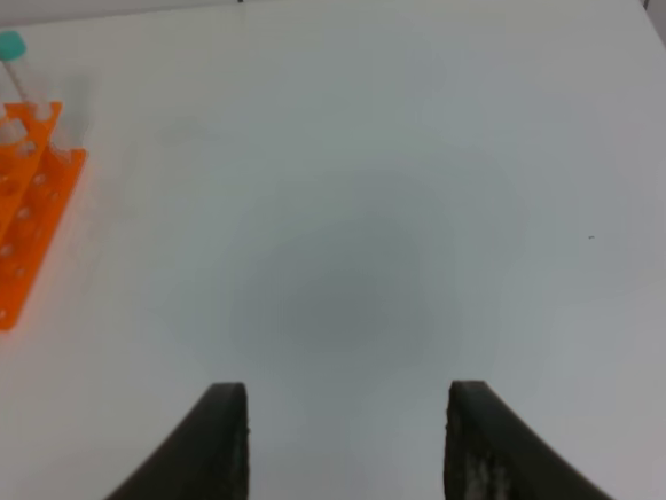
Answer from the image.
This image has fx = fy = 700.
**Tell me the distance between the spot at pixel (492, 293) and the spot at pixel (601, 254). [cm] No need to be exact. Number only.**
8

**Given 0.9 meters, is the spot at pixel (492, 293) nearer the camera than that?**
Yes.

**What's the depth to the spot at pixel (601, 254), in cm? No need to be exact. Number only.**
47

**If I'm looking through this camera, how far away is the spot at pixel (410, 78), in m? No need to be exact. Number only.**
0.60

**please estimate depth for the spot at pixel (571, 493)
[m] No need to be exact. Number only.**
0.08

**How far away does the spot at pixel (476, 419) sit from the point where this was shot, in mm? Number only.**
101

